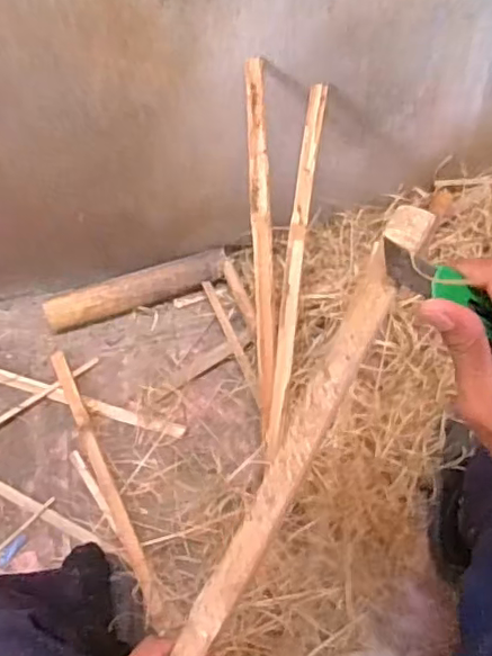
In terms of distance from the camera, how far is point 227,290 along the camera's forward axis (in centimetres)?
119.0

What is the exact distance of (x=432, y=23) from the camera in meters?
0.90

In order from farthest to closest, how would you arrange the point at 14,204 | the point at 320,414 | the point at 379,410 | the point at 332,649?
the point at 14,204
the point at 379,410
the point at 332,649
the point at 320,414

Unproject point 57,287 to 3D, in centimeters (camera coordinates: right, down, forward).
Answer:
(-35.9, -7.7, 125.6)

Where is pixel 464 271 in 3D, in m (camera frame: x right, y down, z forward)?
(0.112, -0.029, 0.327)

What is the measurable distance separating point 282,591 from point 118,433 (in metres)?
0.40

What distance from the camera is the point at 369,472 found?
92.4cm

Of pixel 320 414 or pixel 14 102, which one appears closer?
pixel 320 414

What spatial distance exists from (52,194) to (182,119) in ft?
0.81

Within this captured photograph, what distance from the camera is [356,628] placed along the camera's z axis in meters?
0.82

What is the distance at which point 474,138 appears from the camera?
1.08m

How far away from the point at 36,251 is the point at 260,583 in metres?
0.69

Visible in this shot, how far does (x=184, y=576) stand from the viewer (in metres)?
0.95

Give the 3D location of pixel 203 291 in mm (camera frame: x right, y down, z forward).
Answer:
(-78, -65, 1188)

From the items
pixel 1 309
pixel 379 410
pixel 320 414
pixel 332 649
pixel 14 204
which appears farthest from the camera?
pixel 1 309

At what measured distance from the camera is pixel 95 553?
0.99 meters

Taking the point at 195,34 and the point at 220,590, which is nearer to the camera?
the point at 220,590

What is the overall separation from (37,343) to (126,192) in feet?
1.09

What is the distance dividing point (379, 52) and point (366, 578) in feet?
2.39

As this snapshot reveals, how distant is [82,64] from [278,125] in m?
0.29

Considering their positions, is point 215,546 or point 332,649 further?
point 215,546

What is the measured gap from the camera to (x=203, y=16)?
834 mm

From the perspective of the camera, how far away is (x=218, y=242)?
1233 mm
